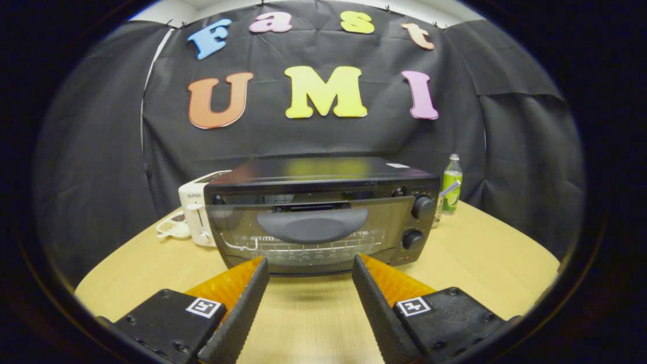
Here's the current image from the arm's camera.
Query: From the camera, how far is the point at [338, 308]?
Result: 18 centimeters
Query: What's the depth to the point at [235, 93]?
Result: 75 centimeters
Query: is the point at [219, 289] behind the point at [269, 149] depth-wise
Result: no
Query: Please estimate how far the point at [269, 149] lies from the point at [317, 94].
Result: 37 centimeters
